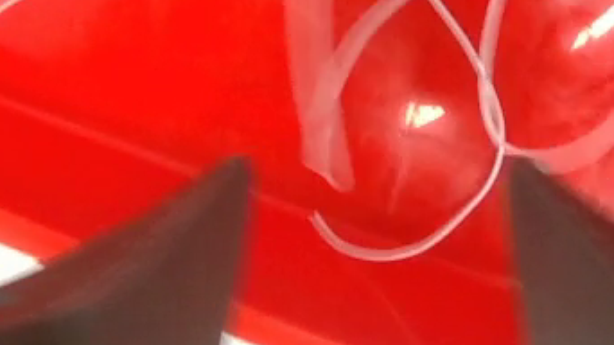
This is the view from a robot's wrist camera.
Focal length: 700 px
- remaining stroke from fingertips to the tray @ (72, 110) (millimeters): 113
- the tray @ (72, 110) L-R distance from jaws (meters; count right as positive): -0.136
